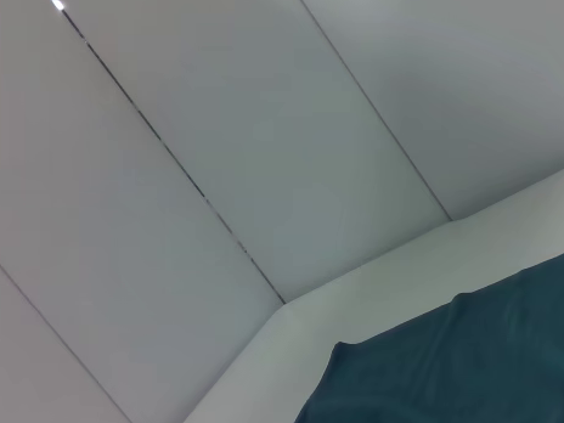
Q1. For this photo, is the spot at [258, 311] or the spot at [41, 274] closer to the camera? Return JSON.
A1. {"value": "spot at [41, 274]"}

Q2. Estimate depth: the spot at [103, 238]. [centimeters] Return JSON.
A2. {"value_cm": 114.9}

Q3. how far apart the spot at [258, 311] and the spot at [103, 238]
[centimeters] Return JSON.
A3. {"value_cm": 32.0}

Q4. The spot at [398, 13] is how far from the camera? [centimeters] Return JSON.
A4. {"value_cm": 100.1}

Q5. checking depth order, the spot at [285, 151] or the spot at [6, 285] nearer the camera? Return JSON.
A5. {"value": "spot at [6, 285]"}

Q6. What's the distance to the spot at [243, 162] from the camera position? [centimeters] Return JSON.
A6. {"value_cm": 125.3}

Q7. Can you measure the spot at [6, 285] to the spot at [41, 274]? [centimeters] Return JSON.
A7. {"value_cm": 5.4}

